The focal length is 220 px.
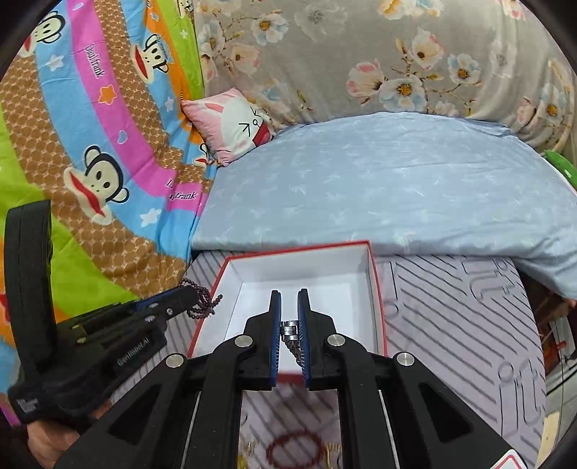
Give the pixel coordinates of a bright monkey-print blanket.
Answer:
(90, 144)

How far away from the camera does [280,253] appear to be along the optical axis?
34.1 centimetres

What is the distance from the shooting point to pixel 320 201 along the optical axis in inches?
18.46

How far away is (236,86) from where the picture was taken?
35.55 inches

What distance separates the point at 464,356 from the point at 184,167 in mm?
882

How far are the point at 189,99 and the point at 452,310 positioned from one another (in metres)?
1.099

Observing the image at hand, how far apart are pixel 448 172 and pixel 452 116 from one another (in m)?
0.610

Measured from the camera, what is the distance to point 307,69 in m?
0.767

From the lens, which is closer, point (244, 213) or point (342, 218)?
point (342, 218)

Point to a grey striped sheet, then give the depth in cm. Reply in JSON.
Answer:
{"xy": [468, 307], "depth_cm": 23.2}

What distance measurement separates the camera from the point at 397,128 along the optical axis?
0.733 m

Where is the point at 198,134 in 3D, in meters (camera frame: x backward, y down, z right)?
(-0.826, -0.467, -0.392)

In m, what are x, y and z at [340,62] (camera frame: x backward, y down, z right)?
(-0.704, -0.765, 0.214)

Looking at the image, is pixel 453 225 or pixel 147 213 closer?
pixel 453 225

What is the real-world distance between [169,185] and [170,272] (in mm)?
274

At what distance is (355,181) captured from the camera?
501 millimetres

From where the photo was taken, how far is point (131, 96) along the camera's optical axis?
46.1 cm

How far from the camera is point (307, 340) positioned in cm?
7.9

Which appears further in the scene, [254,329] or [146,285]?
[146,285]
